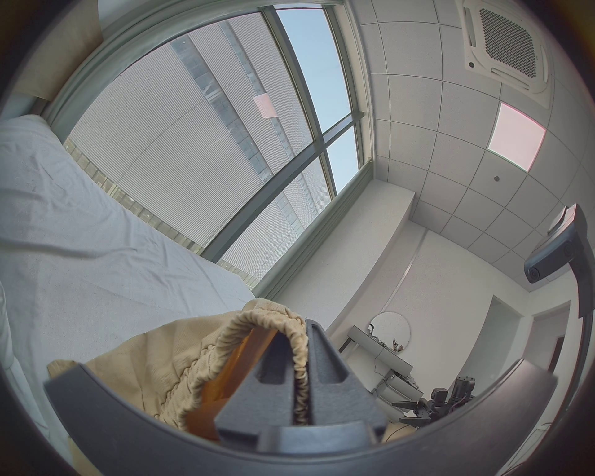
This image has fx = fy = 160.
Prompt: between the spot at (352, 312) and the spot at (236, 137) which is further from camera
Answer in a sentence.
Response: When the spot at (352, 312) and the spot at (236, 137) are compared by camera distance, the farther is the spot at (352, 312).

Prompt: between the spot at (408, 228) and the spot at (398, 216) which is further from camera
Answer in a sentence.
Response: When the spot at (408, 228) and the spot at (398, 216) are compared by camera distance, the farther is the spot at (408, 228).

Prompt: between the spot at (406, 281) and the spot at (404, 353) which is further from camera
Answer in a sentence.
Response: When the spot at (406, 281) and the spot at (404, 353) are compared by camera distance, the farther is the spot at (406, 281).

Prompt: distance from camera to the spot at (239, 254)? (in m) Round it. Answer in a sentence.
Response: The spot at (239, 254) lies at roughly 1.6m from the camera.

